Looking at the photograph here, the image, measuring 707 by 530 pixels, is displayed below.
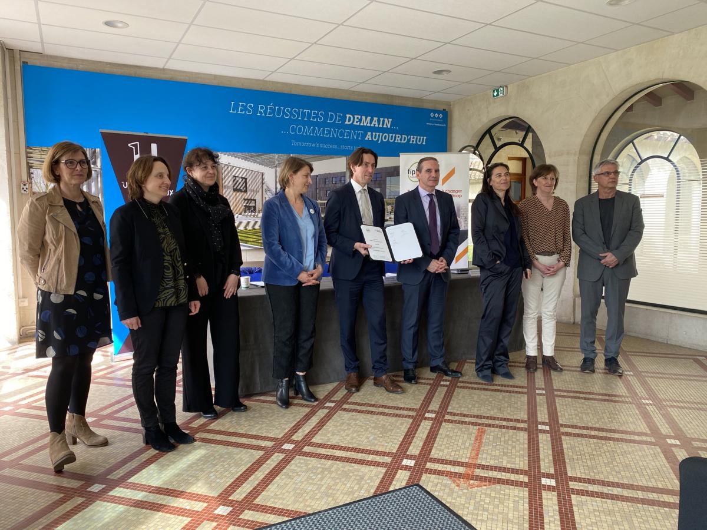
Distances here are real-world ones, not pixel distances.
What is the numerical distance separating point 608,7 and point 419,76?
8.76 ft

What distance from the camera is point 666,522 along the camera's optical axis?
215 centimetres

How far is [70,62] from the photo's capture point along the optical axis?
5.64 m

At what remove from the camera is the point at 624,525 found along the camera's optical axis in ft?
6.99

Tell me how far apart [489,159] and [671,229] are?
2963 mm

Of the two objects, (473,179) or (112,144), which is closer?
(112,144)

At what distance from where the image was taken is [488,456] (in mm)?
2762

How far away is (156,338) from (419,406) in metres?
1.85

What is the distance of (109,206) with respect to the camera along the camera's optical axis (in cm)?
566

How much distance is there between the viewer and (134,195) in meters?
2.70

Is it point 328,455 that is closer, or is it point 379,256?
point 328,455

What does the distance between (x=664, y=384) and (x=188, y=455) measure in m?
3.65

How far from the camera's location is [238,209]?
21.8ft

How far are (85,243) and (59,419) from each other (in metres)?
0.95

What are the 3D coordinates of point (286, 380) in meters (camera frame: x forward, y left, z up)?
(3.49, 0.48, -0.81)

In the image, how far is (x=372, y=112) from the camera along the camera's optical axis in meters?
7.55

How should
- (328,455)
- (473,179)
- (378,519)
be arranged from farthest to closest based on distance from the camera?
(473,179) → (328,455) → (378,519)

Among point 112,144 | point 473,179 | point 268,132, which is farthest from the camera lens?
point 473,179

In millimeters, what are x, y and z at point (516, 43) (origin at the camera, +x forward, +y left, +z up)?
(5336, -1760, 2396)

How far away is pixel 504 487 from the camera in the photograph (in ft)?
8.01

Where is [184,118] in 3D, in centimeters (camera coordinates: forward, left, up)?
(624, 214, 186)

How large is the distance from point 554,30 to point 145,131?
15.5 ft

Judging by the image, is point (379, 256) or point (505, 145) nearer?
point (379, 256)
